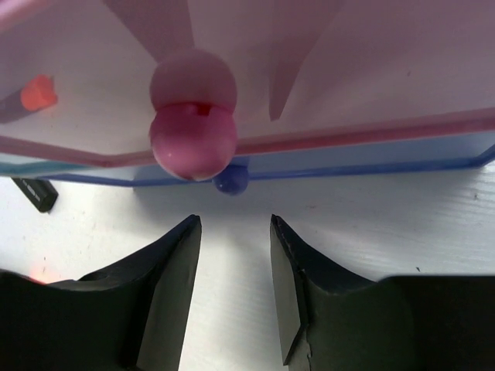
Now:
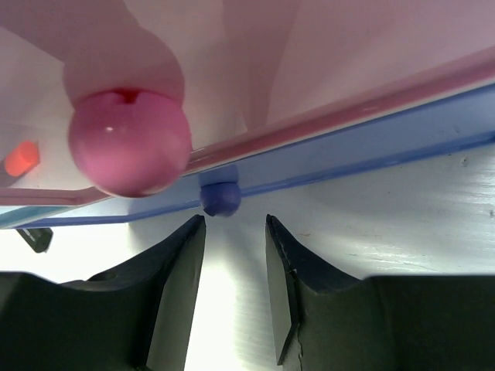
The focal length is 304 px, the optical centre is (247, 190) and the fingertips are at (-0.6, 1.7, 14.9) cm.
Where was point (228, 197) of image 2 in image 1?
[238, 180]
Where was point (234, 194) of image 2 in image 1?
[243, 178]
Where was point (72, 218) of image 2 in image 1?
[86, 176]
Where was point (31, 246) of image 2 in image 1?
[34, 204]
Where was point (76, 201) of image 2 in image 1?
[105, 165]
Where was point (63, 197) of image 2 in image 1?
[94, 160]
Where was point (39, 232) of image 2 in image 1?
[43, 189]
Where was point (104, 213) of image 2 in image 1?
[117, 176]
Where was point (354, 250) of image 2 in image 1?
[341, 241]
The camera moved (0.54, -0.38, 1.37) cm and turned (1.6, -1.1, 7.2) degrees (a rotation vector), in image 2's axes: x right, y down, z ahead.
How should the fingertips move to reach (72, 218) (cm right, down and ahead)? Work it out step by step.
Match in image 1: (86, 176)
Lens distortion: small
Corrected for the turn = (86, 176) rotated by (-1.6, 1.1, -7.2) degrees = (93, 204)
Shift in x = 93 - 72 = 21 px
Pixels from centre = 93 - 247 = -154 px
Depth = (focal length * move right - pixels from centre * move ahead) / shift = (304 * 0.54 - (-154) * 1.37) / 21 = (164.16 - (-210.98)) / 21 = 375.14 / 21 = 17.9 cm
Right of the camera: about -10.5 cm
Down from the camera: about 1.7 cm
From the fingertips = (right, down, depth) - fingertips = (-10.5, 1.7, 17.9) - (-0.6, 1.7, 14.9) = (-9.9, 0.0, 3.0) cm
If I closed now, would that point be between the fingertips? no
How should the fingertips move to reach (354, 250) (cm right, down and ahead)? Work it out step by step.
Match in image 1: (341, 241)
Lens distortion: small
Corrected for the turn = (341, 241) rotated by (-1.6, 1.1, -7.2) degrees = (354, 237)
Shift in y = 237 - 250 = -13 px
Pixels from centre = 237 - 190 = 47 px
Depth = (focal length * move down - pixels from centre * move ahead) / shift = (304 * (-0.38) - 47 * 1.37) / (-13) = (-115.52 - 64.39) / (-13) = -179.91 / (-13) = 13.8 cm
Right of the camera = (x - centre x) * depth / focal length = (354 - 247) * 13.8 / 304 = 4.9 cm
Down from the camera = (y - centre y) * depth / focal length = (250 - 190) * 13.8 / 304 = 2.7 cm
From the fingertips = (right, down, depth) - fingertips = (4.9, 2.7, 13.8) - (-0.6, 1.7, 14.9) = (5.5, 1.0, -1.1) cm
If I closed now, would that point be between the fingertips? no
